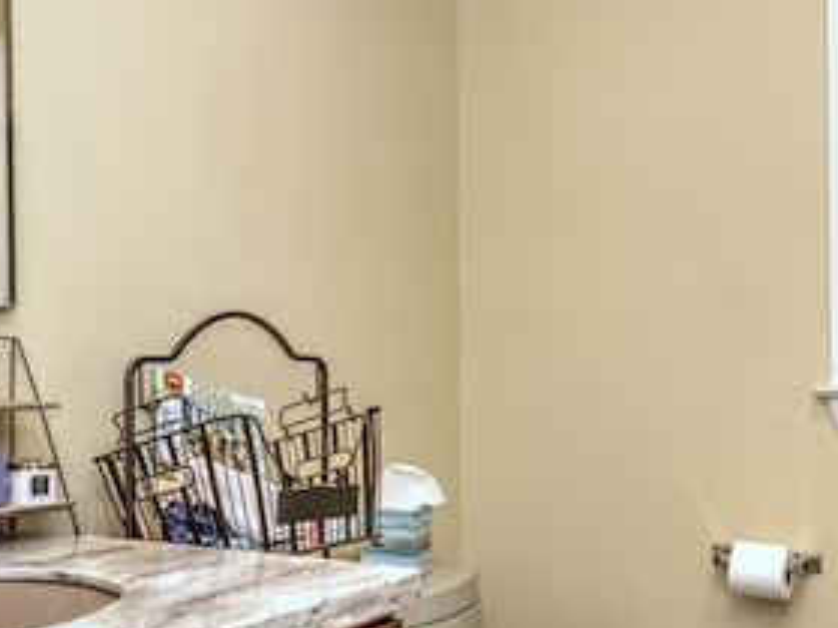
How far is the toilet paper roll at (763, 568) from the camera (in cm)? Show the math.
Opposite edges: (724, 571), (793, 571)
Physical size ~ 12.6 cm
Apparent size = 793 - 724 = 69 px
Focal length ~ 1150 px
Depth = focal length * physical size / apparent size = 1150 * 12.6 / 69 = 210.0 cm
